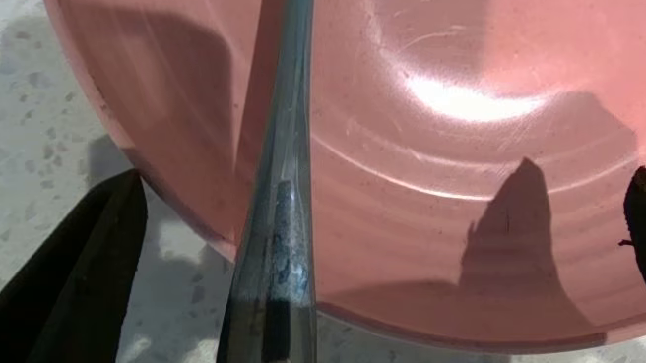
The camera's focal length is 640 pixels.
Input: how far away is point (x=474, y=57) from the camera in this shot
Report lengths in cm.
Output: 15.1
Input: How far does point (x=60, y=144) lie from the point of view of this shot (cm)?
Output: 15.0
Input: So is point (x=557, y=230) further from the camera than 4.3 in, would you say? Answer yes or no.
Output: Yes
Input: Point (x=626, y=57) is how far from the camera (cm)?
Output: 15.3
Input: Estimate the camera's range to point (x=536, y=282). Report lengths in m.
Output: 0.143
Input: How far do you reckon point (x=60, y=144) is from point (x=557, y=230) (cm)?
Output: 11.7
